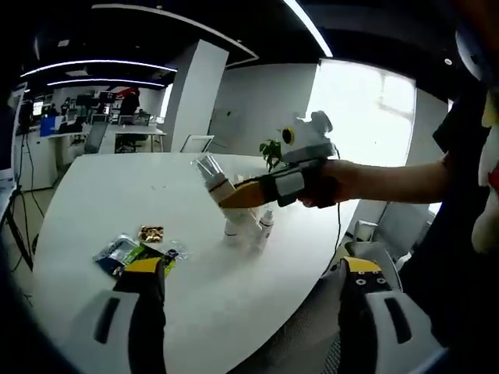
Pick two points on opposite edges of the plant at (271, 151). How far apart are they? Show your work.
Real span ≈ 18.7 cm
Edge pixels: (267, 140), (277, 163)
Span in the image = √((277 − 267)² + (163 − 140)²) = 25 px
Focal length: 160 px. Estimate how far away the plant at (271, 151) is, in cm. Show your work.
Depth = focal length × real span ÷ span in the image = 160 × 18.7 ÷ 25 = 119.7 cm
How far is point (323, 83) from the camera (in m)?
2.210
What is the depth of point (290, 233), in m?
0.516
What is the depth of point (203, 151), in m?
1.644
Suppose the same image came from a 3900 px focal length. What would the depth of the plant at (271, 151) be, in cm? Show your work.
Depth = focal length × real span ÷ span in the image = 3900 × 18.7 ÷ 25 = 2917.2 cm
